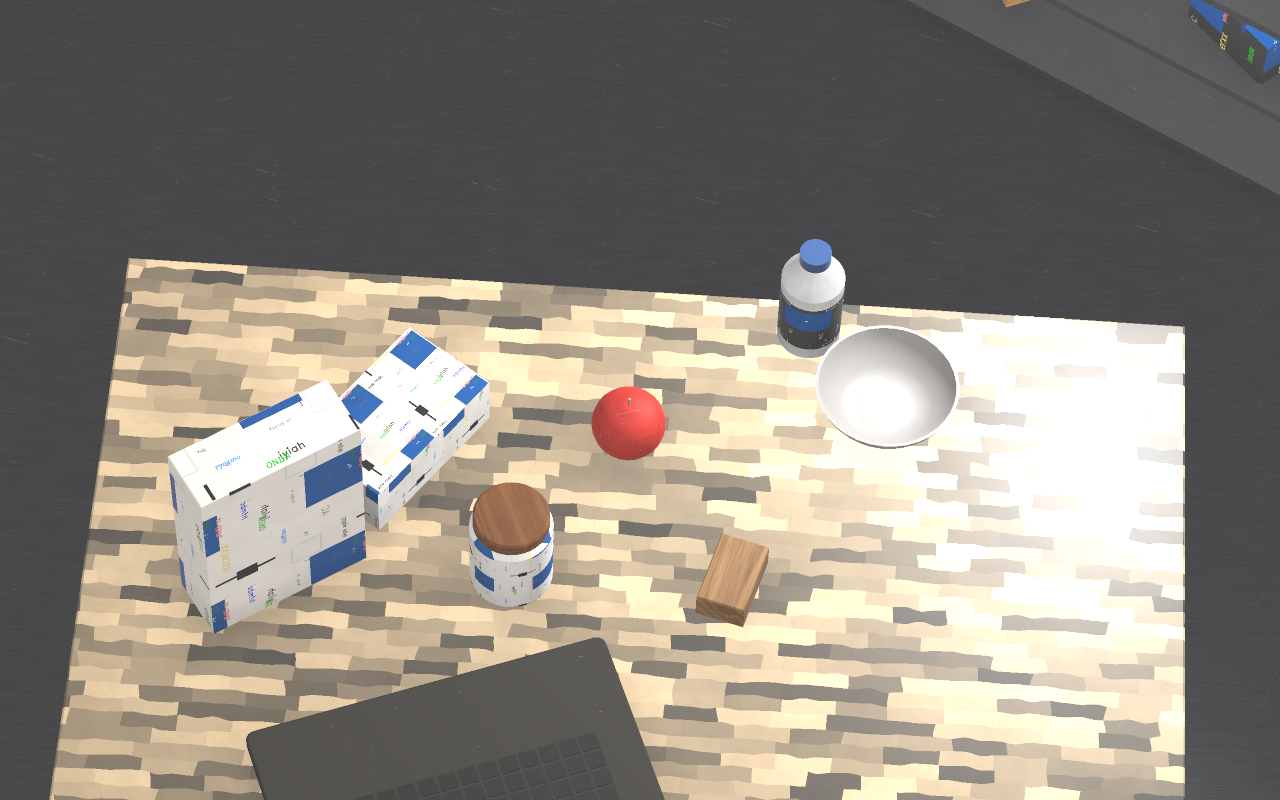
**Measured from the camera, is the box at pixel x=411, y=419 farther than the point at x=545, y=94?
(1) No
(2) Yes**
1

**what depth is the jar at pixel x=511, y=545 at
(1) 291 centimetres
(2) 427 centimetres**
2

**How far away from the viewer does the bottle at pixel x=811, y=301 sit?
(1) 278 centimetres
(2) 443 centimetres**
2

**In this picture, how far from the camera is the point at x=86, y=423?
(1) 1347 centimetres
(2) 2174 centimetres
(3) 517 centimetres
(4) 834 centimetres**
3

**Say how far the point at x=545, y=94 is from the box at pixel x=411, y=419.
(1) 217 centimetres
(2) 56 centimetres
(3) 427 centimetres
(4) 111 centimetres**
4

